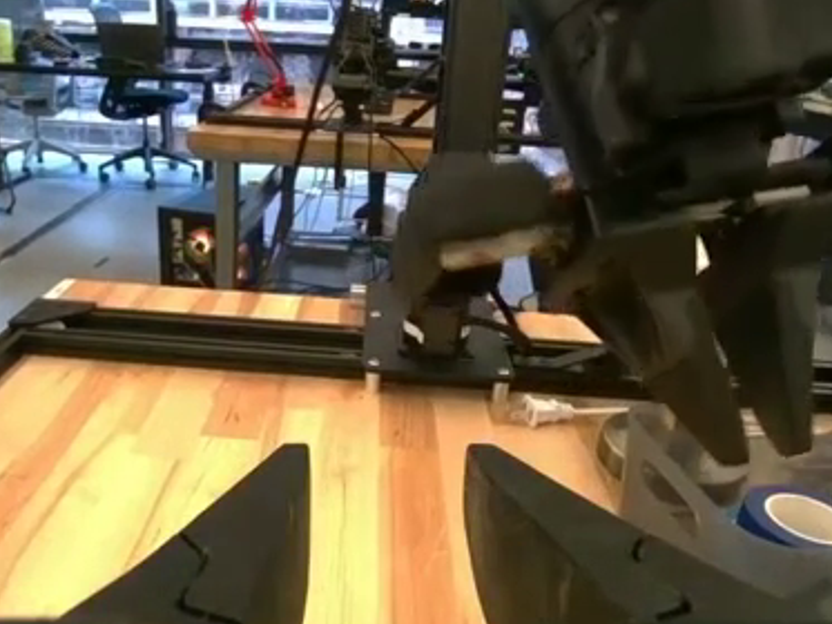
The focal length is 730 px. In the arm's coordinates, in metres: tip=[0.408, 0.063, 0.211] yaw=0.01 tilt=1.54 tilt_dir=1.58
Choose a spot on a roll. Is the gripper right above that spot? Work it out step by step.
Roll: pixel (795, 518)
Where the gripper would land: below the picture
Error right in the picture ≈ 0.247 m
Error up in the picture ≈ 0.227 m
Picture right, in the arm's axes = (cos(yaw), sin(yaw)) = (cos(0.01), sin(0.01)) = (1.000, 0.010)
Picture up, in the arm's axes = (-sin(yaw), cos(yaw)) = (-0.010, 1.000)
Move = error right × picture right + error up × picture up = 0.247 × (1.000, 0.010) + 0.227 × (-0.010, 1.000) = (0.245, 0.229) m
Target = tip + move = (0.408, 0.063) + (0.245, 0.229) = (0.653, 0.292) m
Distance to move = √(0.245² + 0.229²) = 0.335 m
Lined up (within 0.02 m)? 0.335 ≥ 0.02, so no
